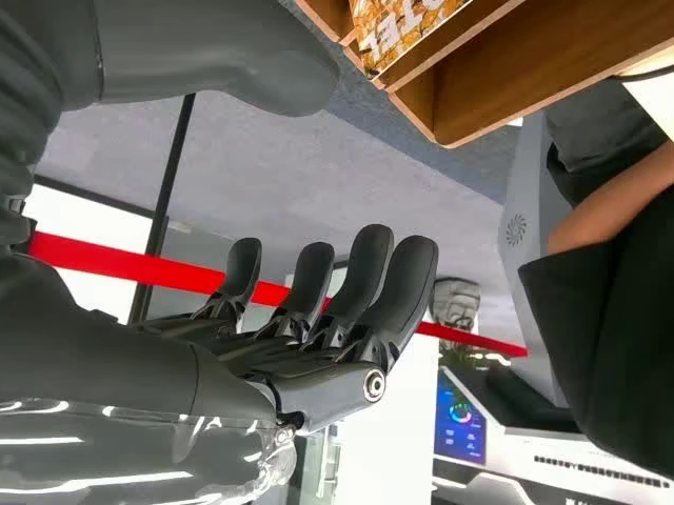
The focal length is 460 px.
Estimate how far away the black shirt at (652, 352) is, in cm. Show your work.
Physical size ~ 37.9 cm
Edges: (652, 202), (652, 469)
Size in the image = 469 - 202 = 267 px
Distance from the camera = focal length * physical size / size in the image = 460 * 37.9 / 267 = 65.3 cm
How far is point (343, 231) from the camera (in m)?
3.03
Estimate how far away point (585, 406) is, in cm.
68.6
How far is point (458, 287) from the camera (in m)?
3.84
